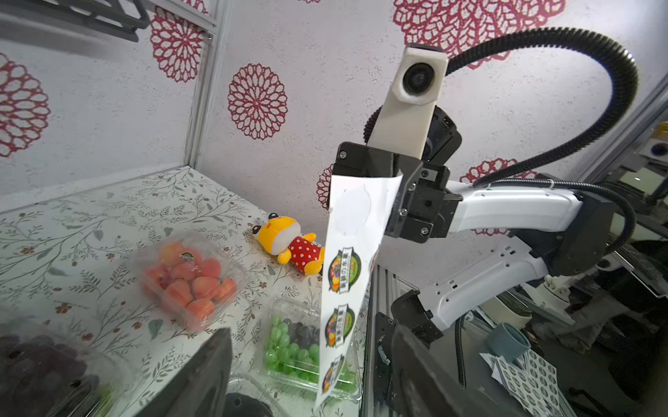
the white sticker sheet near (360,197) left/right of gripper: right
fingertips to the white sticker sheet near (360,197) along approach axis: 1.4 inches
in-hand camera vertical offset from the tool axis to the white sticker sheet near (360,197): 1.7 inches up
